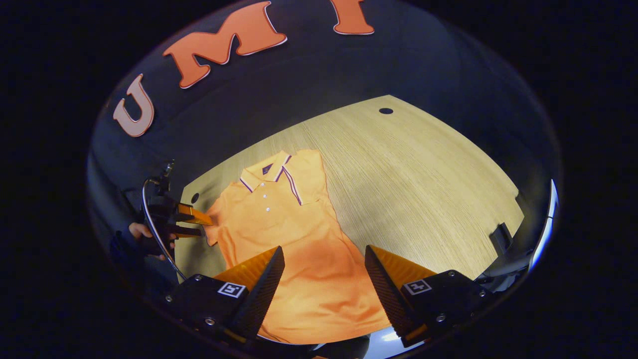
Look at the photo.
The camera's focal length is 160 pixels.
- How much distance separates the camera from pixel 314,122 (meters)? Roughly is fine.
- 0.55 meters
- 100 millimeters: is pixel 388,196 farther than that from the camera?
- yep
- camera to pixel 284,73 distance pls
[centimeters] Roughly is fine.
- 36 centimeters
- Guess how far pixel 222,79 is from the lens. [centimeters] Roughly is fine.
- 30 centimeters
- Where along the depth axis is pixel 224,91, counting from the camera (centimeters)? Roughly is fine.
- 34 centimeters
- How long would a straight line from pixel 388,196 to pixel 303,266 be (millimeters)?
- 220 millimeters
